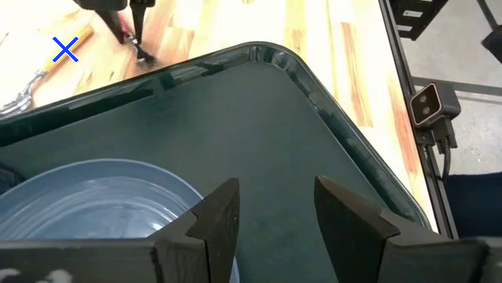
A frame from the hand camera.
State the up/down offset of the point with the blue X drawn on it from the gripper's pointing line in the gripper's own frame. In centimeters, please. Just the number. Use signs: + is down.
-6.0
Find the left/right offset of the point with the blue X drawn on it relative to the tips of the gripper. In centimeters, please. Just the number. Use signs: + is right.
-27.3
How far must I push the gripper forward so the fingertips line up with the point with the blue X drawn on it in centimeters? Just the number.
27.7
